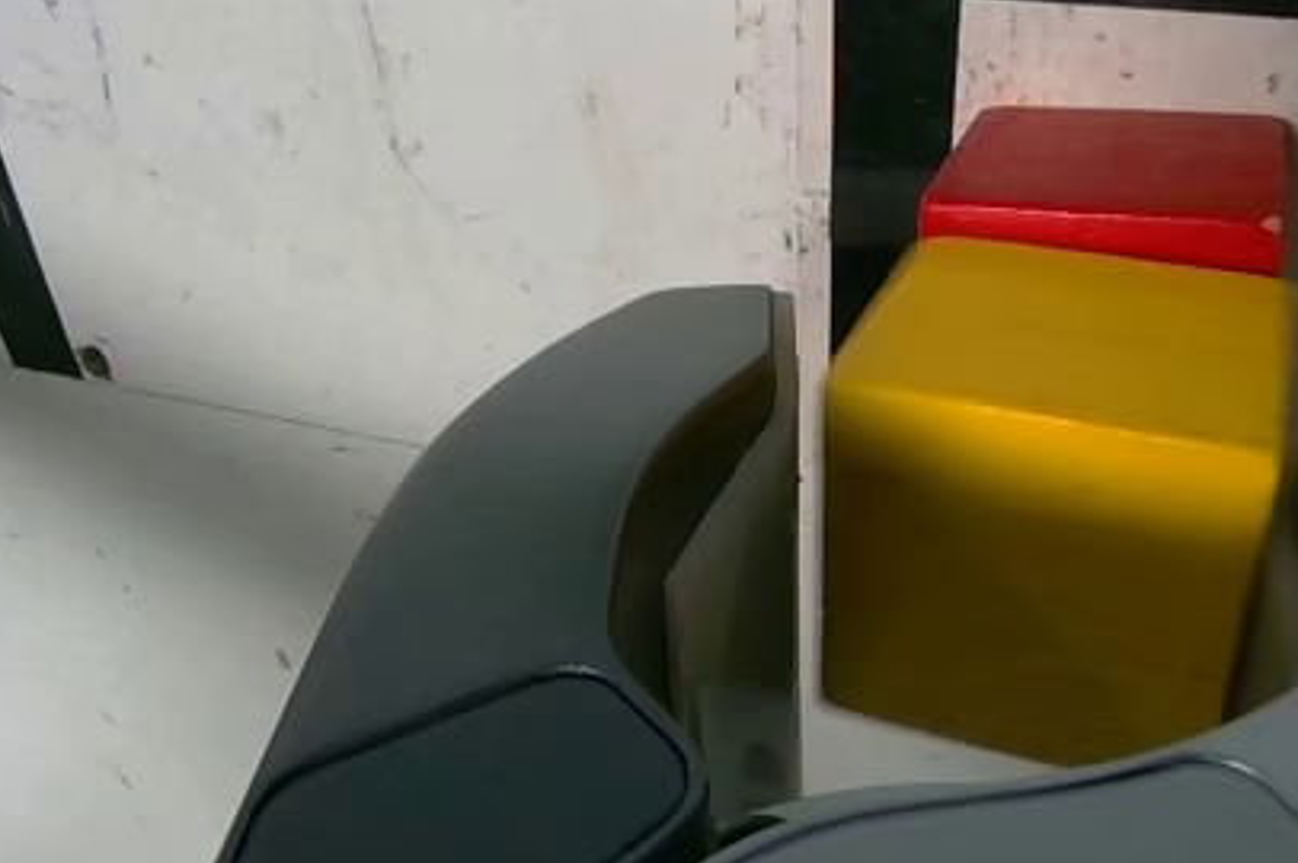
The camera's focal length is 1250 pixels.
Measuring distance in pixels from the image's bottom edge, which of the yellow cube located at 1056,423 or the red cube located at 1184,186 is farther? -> The red cube.
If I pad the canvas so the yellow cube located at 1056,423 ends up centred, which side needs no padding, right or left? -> Left.
